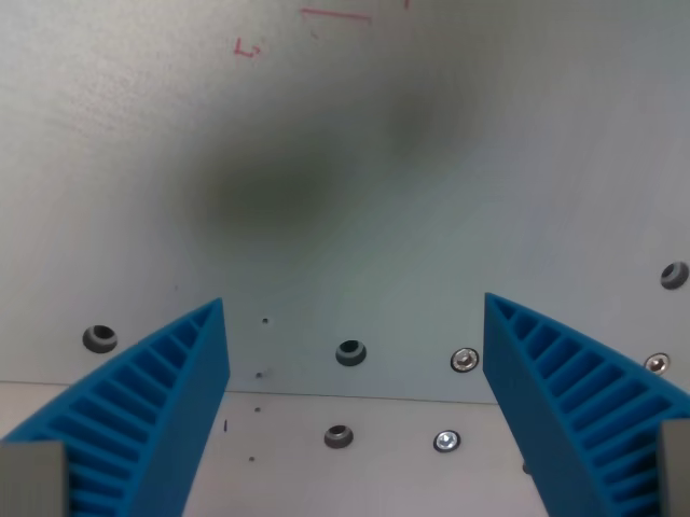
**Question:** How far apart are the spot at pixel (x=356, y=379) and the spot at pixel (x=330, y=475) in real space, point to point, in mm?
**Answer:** 82 millimeters.

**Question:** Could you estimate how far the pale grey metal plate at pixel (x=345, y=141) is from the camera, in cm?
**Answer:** 34 centimeters.

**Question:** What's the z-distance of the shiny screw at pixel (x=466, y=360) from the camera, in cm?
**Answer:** 42 centimeters.

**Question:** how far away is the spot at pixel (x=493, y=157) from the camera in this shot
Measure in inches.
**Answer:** 14 inches.

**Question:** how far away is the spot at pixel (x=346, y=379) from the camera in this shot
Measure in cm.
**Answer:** 41 centimeters.

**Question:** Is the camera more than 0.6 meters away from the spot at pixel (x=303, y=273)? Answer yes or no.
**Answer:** No.

